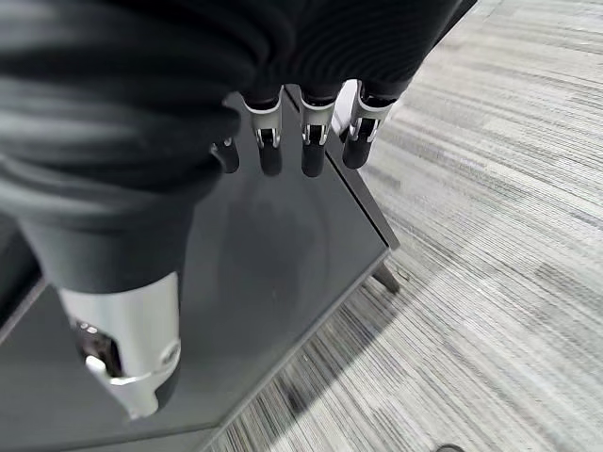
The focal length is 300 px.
**Question:** From the camera's point of view, which is nearer: pixel (245,245) or pixel (424,347)?
**Answer:** Pixel (245,245).

**Question:** What is the distance between the camera and pixel (24,262)? Answer in cm.
**Answer:** Approximately 20.2 centimeters.

**Question:** Give the depth of pixel (255,423) relative to the camera. Answer in cm.
**Answer:** Approximately 72.0 centimeters.

